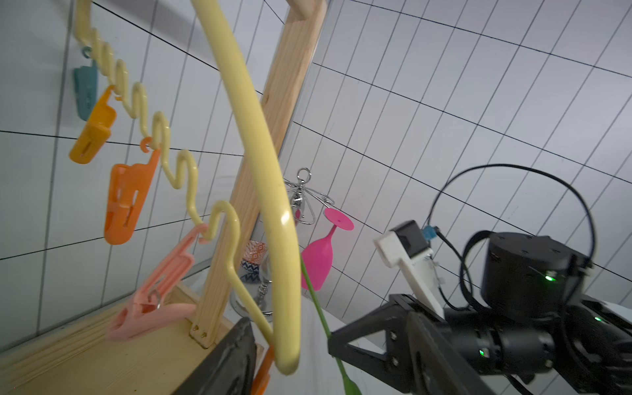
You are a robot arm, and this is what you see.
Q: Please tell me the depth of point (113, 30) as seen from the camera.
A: Roughly 0.280 m.
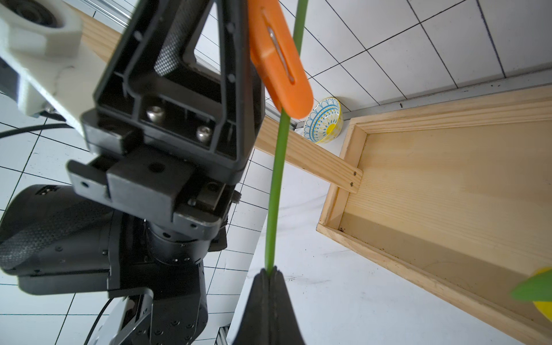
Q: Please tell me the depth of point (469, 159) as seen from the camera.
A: Roughly 0.270 m.
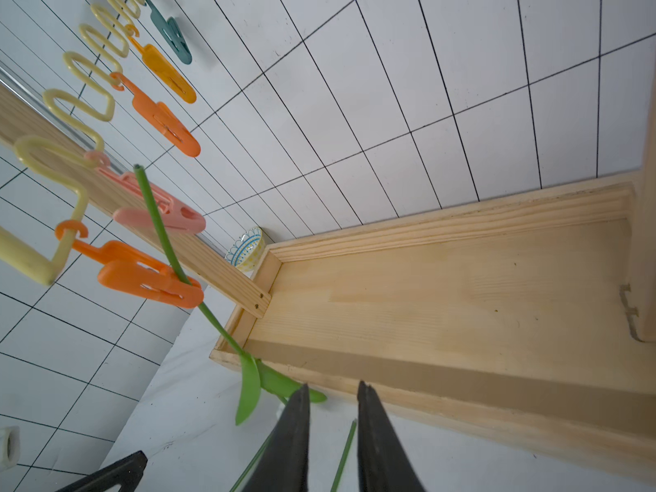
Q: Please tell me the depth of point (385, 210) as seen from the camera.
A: Roughly 0.512 m.
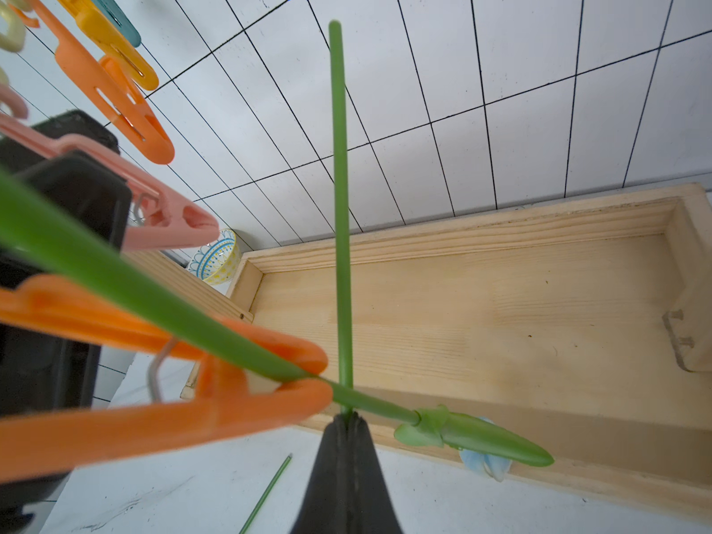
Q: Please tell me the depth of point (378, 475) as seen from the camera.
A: Roughly 0.070 m.
